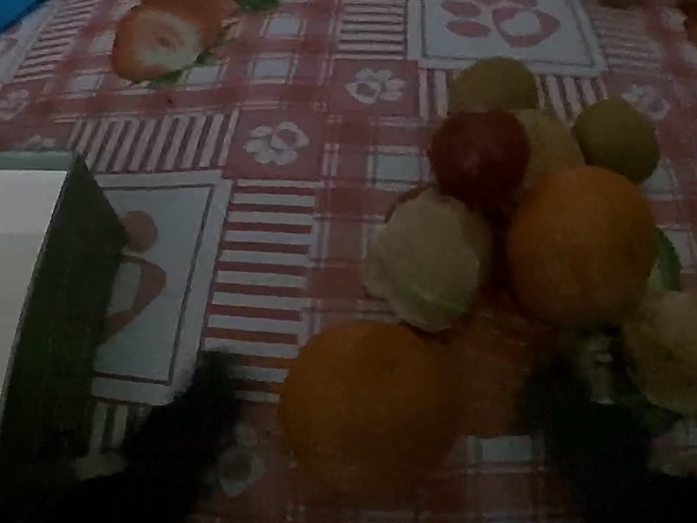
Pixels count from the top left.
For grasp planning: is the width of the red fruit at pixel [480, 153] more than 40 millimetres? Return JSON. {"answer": false}
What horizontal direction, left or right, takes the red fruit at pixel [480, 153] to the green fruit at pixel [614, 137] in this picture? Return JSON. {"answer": "right"}
